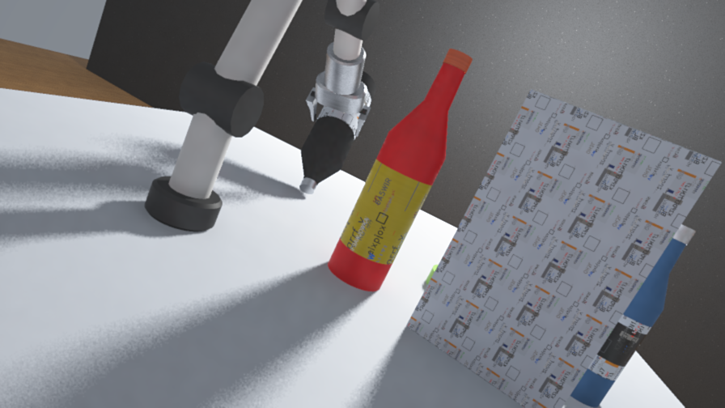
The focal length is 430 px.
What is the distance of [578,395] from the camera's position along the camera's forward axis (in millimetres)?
502

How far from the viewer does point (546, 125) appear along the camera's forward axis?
0.422 metres

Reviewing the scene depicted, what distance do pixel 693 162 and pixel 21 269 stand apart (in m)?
0.537

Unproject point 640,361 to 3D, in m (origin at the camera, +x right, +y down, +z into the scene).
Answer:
(0.499, 0.283, 0.772)

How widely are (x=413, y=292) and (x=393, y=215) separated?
146 millimetres

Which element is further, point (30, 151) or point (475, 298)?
point (30, 151)

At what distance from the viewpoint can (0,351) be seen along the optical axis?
9.30 inches

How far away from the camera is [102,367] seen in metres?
0.256

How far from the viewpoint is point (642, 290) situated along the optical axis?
0.477 m

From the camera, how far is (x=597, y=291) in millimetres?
403

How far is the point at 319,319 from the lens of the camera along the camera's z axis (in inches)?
16.45

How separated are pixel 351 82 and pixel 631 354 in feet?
1.844

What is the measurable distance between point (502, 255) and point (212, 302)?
0.929ft

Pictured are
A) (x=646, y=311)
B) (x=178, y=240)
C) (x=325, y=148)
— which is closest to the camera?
(x=178, y=240)

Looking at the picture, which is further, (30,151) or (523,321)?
(30,151)

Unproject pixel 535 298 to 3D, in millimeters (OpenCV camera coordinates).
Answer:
(172, 94, 427)

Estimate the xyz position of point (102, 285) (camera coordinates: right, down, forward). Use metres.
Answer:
(-0.197, 0.061, 0.325)

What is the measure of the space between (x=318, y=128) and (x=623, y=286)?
0.602 metres

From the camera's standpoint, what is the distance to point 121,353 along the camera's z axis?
0.272 metres

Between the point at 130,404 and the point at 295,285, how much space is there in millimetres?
230

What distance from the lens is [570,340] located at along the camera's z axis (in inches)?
16.27

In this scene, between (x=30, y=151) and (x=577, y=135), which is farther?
(x=30, y=151)

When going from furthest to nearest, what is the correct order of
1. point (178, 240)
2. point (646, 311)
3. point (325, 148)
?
point (325, 148) → point (646, 311) → point (178, 240)
